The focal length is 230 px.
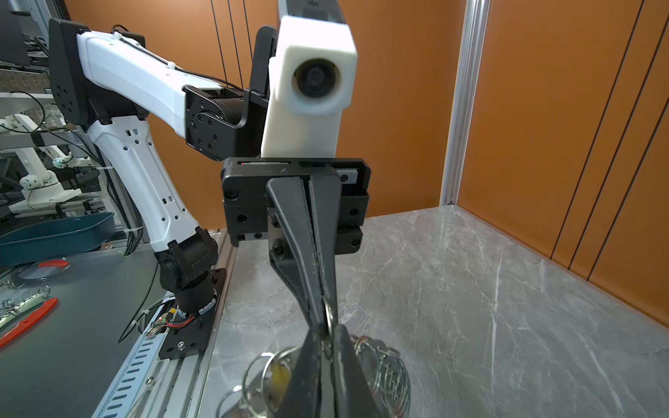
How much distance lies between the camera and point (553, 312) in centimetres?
40.6

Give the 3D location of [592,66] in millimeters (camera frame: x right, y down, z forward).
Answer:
(508, -242, 447)

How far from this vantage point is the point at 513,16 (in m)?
0.575

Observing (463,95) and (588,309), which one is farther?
(463,95)

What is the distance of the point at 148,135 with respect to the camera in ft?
1.204

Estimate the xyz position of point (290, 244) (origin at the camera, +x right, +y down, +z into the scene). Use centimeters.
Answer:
(-1.9, 2.0, 12.1)

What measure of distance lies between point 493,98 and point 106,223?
117.3 cm

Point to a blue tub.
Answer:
(54,235)

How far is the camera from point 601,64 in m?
0.435

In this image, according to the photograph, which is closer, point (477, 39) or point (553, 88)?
point (553, 88)

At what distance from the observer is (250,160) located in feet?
0.503

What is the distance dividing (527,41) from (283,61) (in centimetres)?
73.0

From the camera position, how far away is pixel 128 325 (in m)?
0.431

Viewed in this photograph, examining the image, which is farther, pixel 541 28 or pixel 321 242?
pixel 541 28

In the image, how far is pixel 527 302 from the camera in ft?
1.407

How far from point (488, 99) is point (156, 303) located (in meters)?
0.954

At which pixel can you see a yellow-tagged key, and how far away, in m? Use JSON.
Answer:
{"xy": [278, 376], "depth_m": 0.187}

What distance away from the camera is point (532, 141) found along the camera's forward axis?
0.567 metres

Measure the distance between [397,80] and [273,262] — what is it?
695 mm
